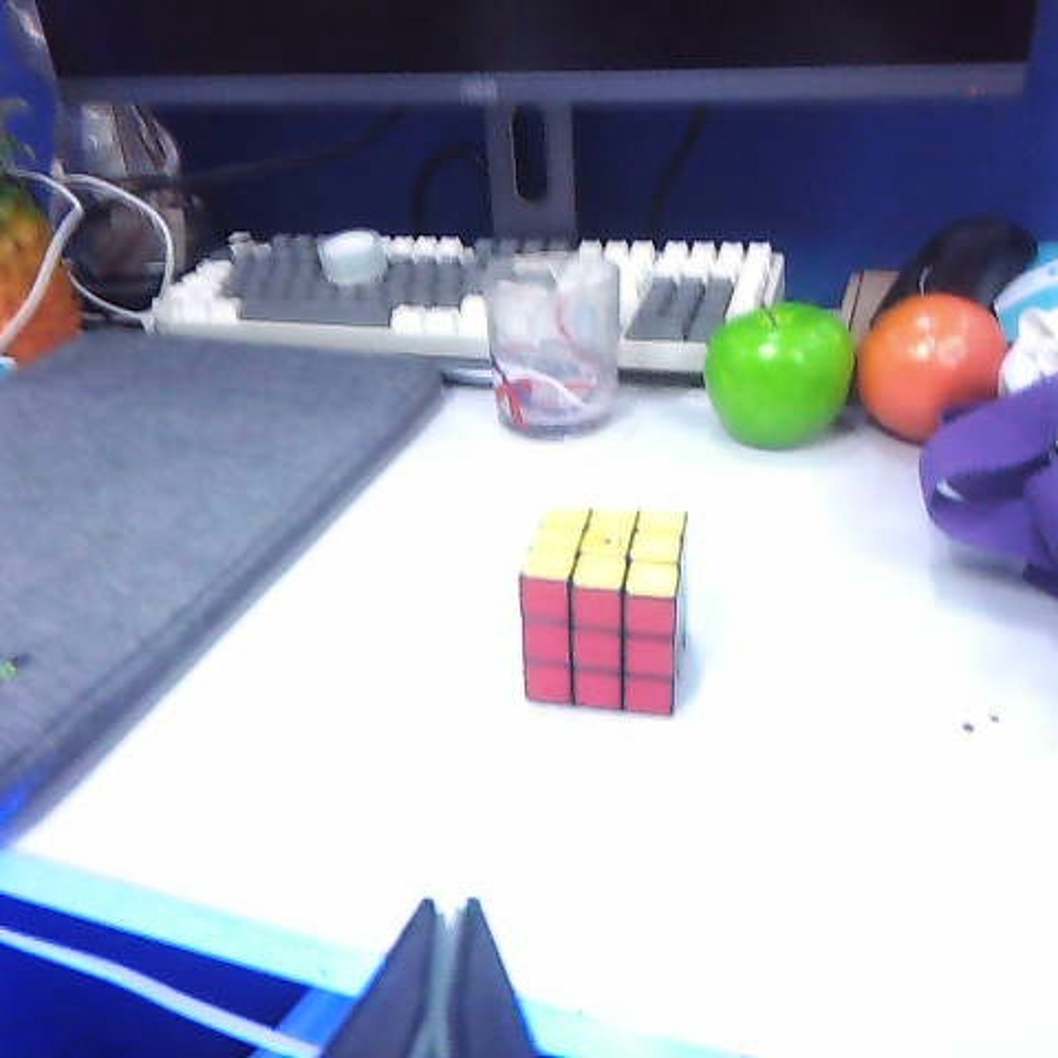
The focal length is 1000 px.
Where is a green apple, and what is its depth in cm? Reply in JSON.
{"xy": [781, 362], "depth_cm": 51.7}
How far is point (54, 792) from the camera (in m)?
0.35
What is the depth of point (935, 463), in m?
0.42
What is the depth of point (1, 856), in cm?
33.1
